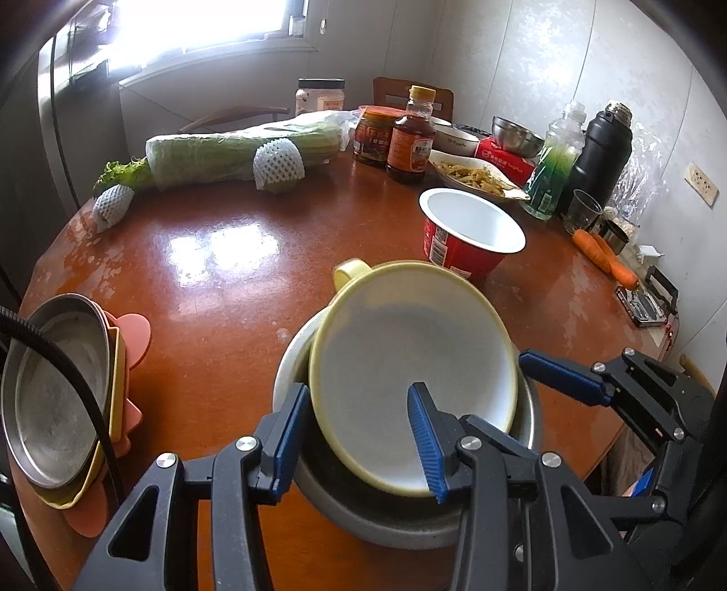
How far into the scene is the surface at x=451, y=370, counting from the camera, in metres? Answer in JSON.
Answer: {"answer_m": 0.153}
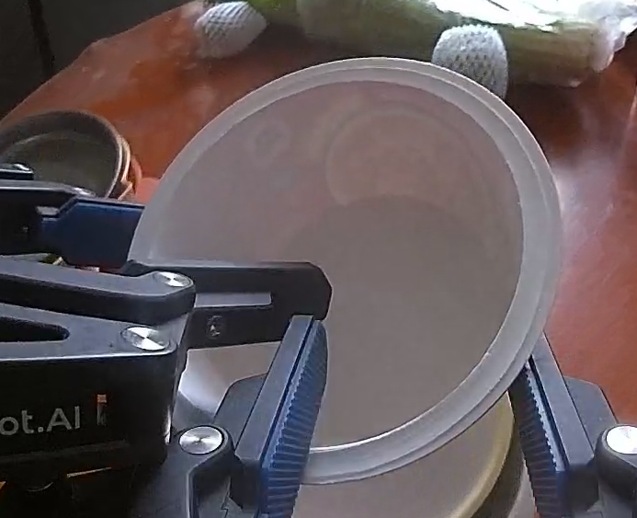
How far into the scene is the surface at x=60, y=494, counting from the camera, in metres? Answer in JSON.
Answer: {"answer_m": 0.074}
